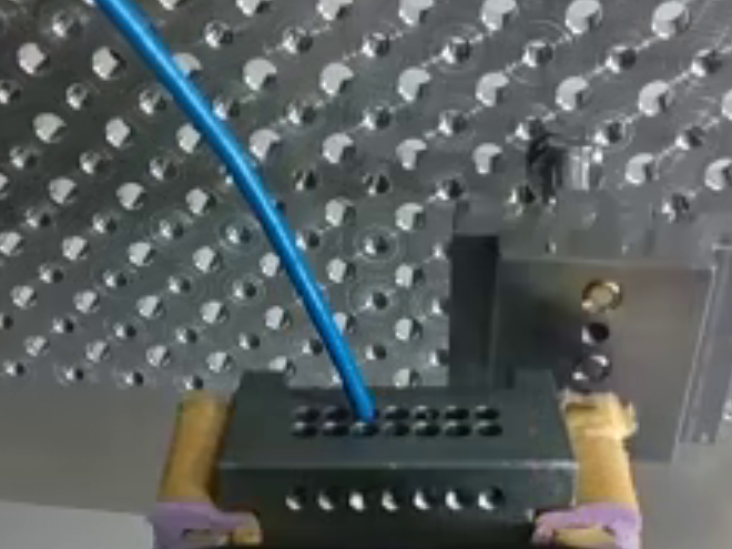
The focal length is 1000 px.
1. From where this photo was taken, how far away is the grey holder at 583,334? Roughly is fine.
Looks like 6 in.
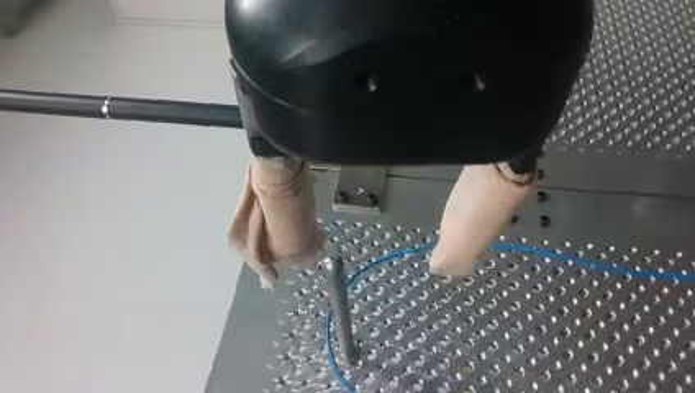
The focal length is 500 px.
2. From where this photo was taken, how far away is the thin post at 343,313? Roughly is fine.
Looks like 14 in.
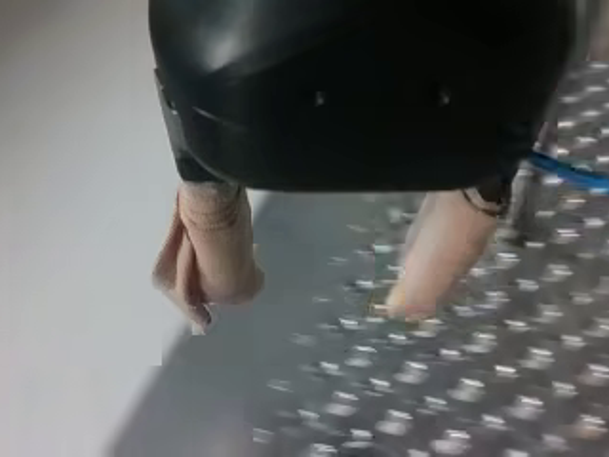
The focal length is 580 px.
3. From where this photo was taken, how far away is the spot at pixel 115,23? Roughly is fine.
Looks like 16 in.
